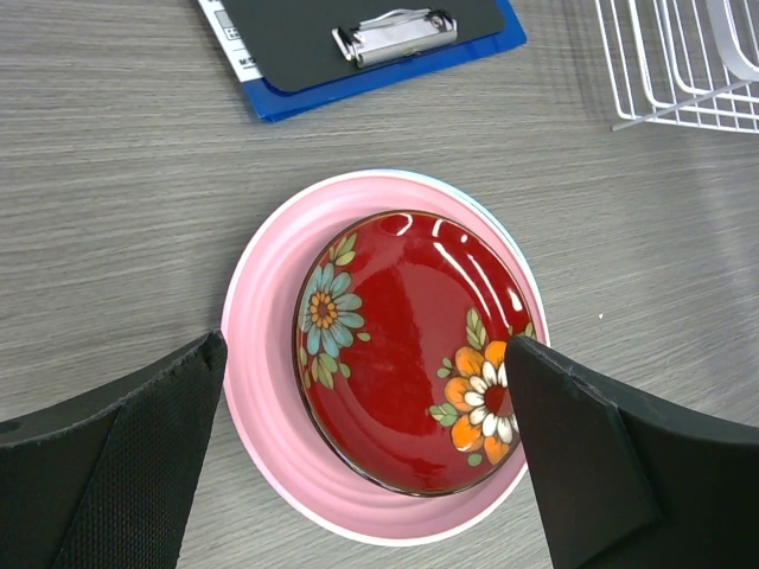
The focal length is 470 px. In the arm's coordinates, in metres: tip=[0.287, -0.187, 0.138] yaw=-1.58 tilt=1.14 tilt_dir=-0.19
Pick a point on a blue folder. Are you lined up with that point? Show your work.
Blue folder: at (275, 106)
Where the gripper would land if lowered vertically: (307, 362)
Gap right in the image: about -0.019 m
Gap up in the image: about 0.148 m
Image right, in the arm's axes = (cos(yaw), sin(yaw)) = (cos(-1.58), sin(-1.58)) = (-0.009, -1.000)
Image up, in the arm's axes = (-sin(yaw), cos(yaw)) = (1.000, -0.009)
Move = gap right * image right + gap up * image up = -0.019 * (-0.009, -1.000) + 0.148 * (1.000, -0.009) = (0.148, 0.018) m
Goal = tip + move = (0.287, -0.187) + (0.148, 0.018) = (0.435, -0.169) m
Distance to move = sqrt(0.148^2 + 0.018^2) = 0.149 m
Lined up (within 0.02 m)? 0.149 >= 0.02, so no
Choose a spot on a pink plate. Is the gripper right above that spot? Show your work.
Pink plate: at (286, 447)
Where the gripper would land if lowered vertically: (307, 362)
Gap right in the image: about -0.007 m
Gap up in the image: about -0.041 m
Image right, in the arm's axes = (cos(yaw), sin(yaw)) = (cos(-1.58), sin(-1.58)) = (-0.009, -1.000)
Image up, in the arm's axes = (-sin(yaw), cos(yaw)) = (1.000, -0.009)
Move = gap right * image right + gap up * image up = -0.007 * (-0.009, -1.000) + (-0.041) * (1.000, -0.009) = (-0.041, 0.007) m
Goal = tip + move = (0.287, -0.187) + (-0.041, 0.007) = (0.246, -0.180) m
Distance to move = sqrt((-0.041)^2 + 0.007^2) = 0.042 m
Lined up (within 0.02 m)? 0.042 >= 0.02, so no
